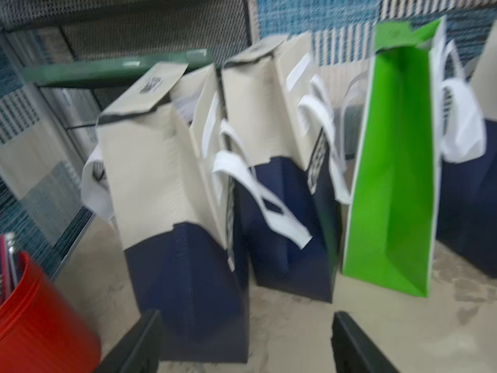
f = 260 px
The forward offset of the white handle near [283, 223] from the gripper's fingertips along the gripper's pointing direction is 13.4 centimetres.
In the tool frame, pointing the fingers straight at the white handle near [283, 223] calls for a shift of 3.1 centimetres right and 5.6 centimetres down.
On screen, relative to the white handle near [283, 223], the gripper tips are lower.
